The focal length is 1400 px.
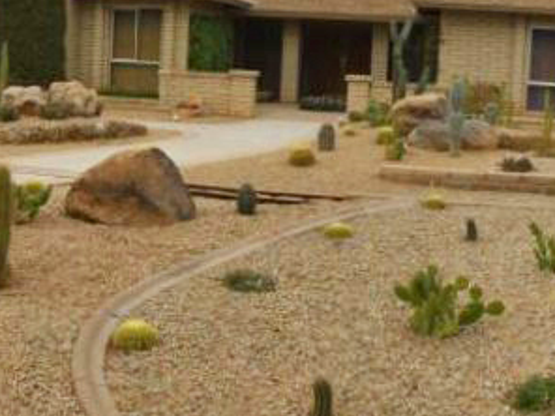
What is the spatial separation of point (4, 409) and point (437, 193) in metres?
8.74

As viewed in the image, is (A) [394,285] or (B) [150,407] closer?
(B) [150,407]

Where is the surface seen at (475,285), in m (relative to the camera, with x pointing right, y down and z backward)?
(1.59, 0.63, -11.19)

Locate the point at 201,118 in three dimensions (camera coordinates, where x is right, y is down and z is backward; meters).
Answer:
(-1.37, -1.72, -27.71)

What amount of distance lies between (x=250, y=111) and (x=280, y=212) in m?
13.9

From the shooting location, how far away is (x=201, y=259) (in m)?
12.2

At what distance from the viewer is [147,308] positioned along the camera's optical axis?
1043 centimetres

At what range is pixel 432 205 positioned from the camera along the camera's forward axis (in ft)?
49.2

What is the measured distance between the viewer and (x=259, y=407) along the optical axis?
8424mm

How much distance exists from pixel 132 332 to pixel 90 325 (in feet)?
1.71

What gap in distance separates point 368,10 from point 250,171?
1540 cm

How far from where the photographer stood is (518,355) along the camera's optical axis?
30.0 feet

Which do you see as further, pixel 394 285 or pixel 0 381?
pixel 394 285

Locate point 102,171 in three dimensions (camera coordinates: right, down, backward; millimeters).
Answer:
(-1618, -359, -14017)

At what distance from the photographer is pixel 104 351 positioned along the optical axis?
939 cm

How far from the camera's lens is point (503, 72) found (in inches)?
1164

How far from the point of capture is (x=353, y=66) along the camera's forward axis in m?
34.7

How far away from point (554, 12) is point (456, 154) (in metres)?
10.3

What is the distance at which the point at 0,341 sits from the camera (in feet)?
31.1

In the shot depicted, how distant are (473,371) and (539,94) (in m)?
21.3
